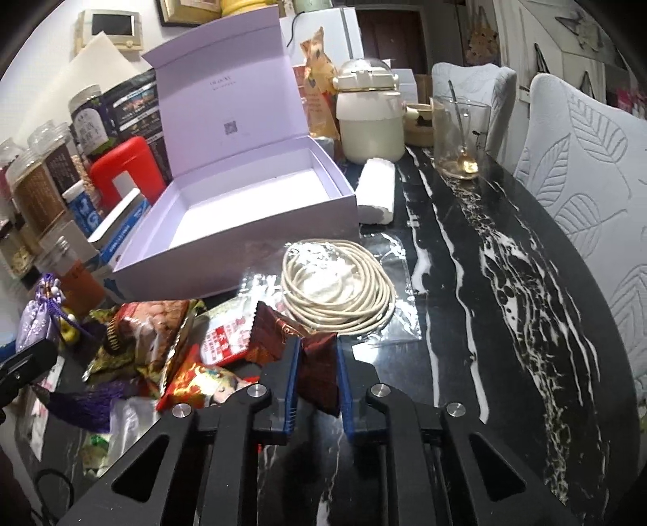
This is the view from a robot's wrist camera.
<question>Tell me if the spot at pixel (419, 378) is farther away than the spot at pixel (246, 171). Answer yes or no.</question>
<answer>no</answer>
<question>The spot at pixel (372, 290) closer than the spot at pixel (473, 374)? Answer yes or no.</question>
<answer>no</answer>
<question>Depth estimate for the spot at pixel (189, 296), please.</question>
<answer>That's 20.3 cm.</answer>
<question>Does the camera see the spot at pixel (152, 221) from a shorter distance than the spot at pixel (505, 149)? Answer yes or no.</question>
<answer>yes</answer>
